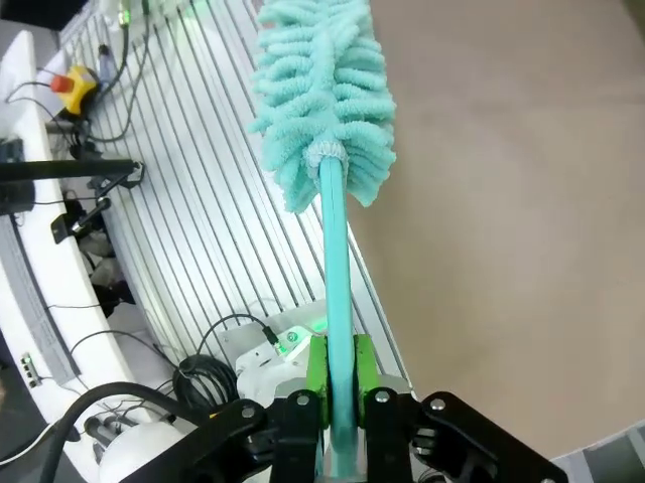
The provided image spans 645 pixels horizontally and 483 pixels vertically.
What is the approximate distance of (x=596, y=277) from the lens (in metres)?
0.315

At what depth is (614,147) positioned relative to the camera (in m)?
0.283

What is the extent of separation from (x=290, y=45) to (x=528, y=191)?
0.283 metres

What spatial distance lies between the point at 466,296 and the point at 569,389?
191mm

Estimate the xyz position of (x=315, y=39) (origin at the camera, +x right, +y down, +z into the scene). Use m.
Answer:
(-0.003, -0.099, 0.152)

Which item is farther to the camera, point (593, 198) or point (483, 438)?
point (593, 198)

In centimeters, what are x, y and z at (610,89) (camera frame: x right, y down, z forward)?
(30.6, -17.0, 27.0)

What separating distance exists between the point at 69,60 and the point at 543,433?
114.3 centimetres

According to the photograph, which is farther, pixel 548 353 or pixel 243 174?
pixel 243 174

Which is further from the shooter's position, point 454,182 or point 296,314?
point 296,314

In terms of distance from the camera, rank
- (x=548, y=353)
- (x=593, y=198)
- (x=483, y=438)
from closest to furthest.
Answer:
(x=483, y=438), (x=593, y=198), (x=548, y=353)

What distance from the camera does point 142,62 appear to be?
22.29 inches

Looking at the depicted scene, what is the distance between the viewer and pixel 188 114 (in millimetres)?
562

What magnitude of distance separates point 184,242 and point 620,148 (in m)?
0.654

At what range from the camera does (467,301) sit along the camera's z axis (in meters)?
0.364

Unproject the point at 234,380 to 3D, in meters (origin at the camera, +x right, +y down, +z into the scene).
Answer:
(-0.161, 0.244, 0.633)

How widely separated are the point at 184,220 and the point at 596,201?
60.5 centimetres

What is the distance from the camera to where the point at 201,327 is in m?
0.640

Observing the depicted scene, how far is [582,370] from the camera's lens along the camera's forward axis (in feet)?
1.102

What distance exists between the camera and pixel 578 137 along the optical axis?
294 millimetres

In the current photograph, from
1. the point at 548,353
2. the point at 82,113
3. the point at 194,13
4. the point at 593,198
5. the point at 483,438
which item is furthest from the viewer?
the point at 82,113

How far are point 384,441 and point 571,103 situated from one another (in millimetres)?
373

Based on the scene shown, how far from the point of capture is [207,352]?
0.650 meters
